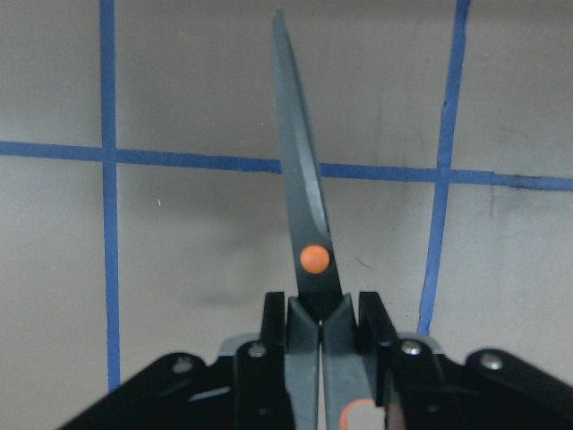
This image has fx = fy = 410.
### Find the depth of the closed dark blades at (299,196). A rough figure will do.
approximately 0.15 m

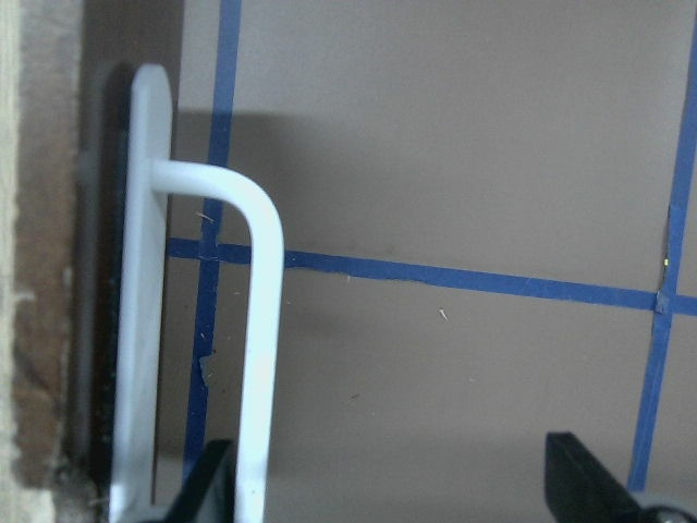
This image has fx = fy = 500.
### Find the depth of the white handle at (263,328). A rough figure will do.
approximately 0.16 m

